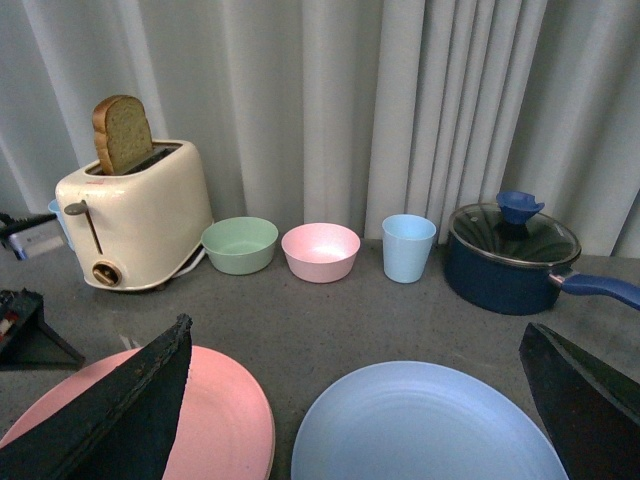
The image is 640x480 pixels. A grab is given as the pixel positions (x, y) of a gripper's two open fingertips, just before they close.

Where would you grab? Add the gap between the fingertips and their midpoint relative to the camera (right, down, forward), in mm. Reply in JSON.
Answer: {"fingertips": [[373, 246], [437, 257]], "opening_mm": 89, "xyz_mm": [118, 10, 556]}

